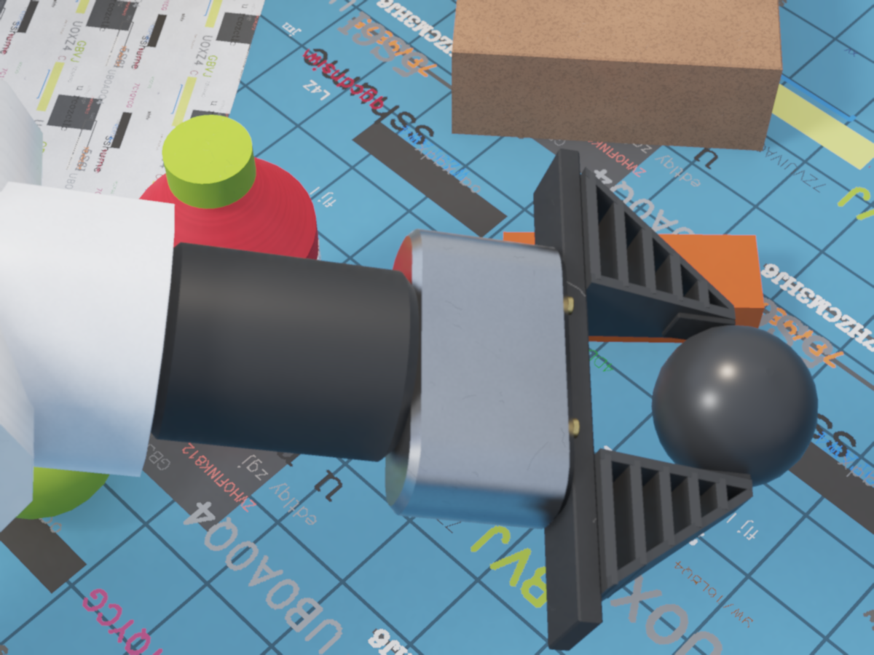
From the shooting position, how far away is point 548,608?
383 mm

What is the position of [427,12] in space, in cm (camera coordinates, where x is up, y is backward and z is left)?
(15.0, -75.1, 0.4)

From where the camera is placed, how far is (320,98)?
720 mm

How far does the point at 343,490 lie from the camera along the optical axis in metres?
0.604

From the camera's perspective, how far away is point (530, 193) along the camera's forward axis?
2.255ft

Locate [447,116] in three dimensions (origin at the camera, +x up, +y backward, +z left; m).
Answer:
(0.096, -0.713, -0.005)

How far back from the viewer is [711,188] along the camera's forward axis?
2.258 feet

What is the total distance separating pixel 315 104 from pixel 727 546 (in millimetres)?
277

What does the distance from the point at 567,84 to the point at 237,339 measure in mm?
348

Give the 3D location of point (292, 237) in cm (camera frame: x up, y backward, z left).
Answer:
(3.1, -54.5, 5.0)

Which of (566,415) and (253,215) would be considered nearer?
(566,415)

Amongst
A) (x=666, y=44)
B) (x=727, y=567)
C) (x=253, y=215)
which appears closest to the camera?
(x=253, y=215)

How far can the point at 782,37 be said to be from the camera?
2.428 ft

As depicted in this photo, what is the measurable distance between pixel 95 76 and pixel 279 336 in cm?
40.4

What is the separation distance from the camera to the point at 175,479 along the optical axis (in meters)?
0.607

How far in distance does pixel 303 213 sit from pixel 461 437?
20.2 cm

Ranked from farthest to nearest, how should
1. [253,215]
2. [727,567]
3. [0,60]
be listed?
[0,60]
[727,567]
[253,215]

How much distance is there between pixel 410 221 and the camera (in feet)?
2.227

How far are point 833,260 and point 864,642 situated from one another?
17.3cm

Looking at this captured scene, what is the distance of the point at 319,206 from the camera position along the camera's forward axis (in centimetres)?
68.4

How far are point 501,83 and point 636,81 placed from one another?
5.7cm

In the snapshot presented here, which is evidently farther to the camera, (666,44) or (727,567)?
(666,44)
